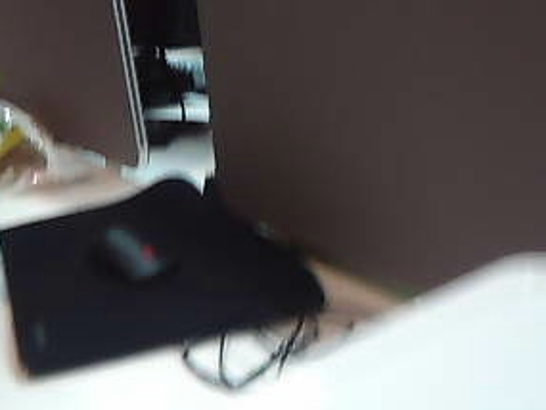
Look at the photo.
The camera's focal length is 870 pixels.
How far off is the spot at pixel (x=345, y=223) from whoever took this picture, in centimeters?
The depth is 83.3cm.
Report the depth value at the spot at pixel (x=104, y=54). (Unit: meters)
Roughly 1.189m.
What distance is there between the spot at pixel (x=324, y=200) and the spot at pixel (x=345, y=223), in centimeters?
The distance is about 3.3cm.
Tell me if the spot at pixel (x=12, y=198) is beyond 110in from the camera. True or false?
False.
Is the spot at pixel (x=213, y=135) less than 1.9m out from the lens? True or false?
True.
